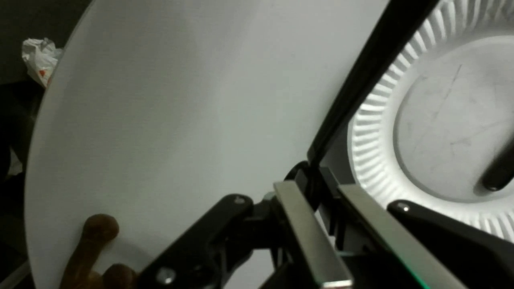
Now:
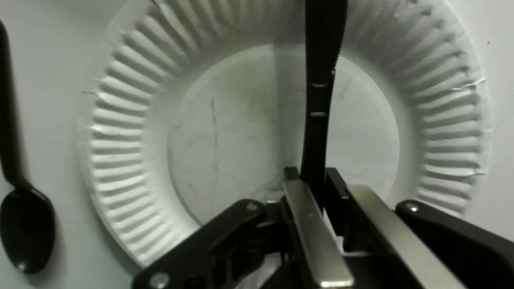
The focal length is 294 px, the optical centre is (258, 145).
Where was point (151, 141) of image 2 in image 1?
[400, 83]
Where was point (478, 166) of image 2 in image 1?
out of view
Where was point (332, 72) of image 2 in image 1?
out of view
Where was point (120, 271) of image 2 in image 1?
hidden
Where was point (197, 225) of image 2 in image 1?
[396, 157]
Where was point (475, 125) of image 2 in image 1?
out of view
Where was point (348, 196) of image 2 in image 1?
on the gripper
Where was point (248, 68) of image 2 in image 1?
[499, 48]
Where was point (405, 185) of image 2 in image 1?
out of view
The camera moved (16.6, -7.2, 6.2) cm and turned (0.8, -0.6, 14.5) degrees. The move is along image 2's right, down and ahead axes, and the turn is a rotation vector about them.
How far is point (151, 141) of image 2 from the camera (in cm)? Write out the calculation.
In image 1: (400, 83)
Lens distortion: small
Without the rotation = (400, 83) rotated by (-0.8, 0.6, -14.5) degrees = (384, 53)
Disparity in x = 384 − 151 = 233 px
Pixels from centre = 384 − 258 = 126 px
Depth = (focal length × move right − pixels from centre × move ahead) ÷ disparity = (294 × 16.6 − 126 × 6.2) ÷ 233 = (4880.4 − 781.2) ÷ 233 = 4099.2 ÷ 233 = 17.6 cm
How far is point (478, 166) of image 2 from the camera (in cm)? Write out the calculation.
In image 1: out of view, so can't triangulate
Depth ≈ 16.3 cm
